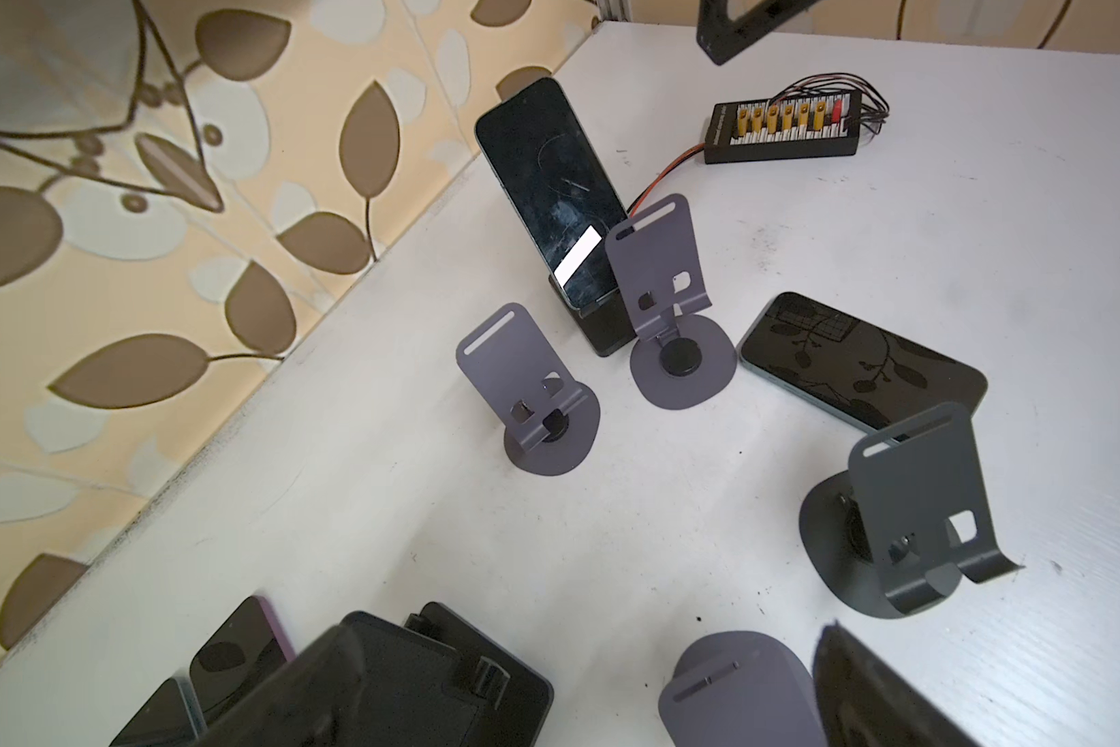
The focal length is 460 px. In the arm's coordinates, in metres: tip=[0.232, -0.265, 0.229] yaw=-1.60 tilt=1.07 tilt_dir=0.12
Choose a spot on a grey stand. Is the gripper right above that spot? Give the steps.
Grey stand: at (736, 700)
Going straight down, the gripper lands at: (665, 680)
Offset right in the picture ≈ 0.028 m
Offset up in the picture ≈ -0.007 m
Picture right, in the arm's axes = (cos(yaw), sin(yaw)) = (cos(-1.60), sin(-1.60)) = (-0.029, -1.000)
Picture up, in the arm's axes = (-sin(yaw), cos(yaw)) = (1.000, -0.029)
Move = offset right × picture right + offset up × picture up = 0.028 × (-0.029, -1.000) + (-0.007) × (1.000, -0.029) = (-0.008, -0.028) m
Goal = tip + move = (0.232, -0.265) + (-0.008, -0.028) = (0.224, -0.293) m
Length of the move = √((-0.008)² + (-0.028)²) = 0.029 m
Lined up (within 0.02 m)? 0.029 ≥ 0.02, so no
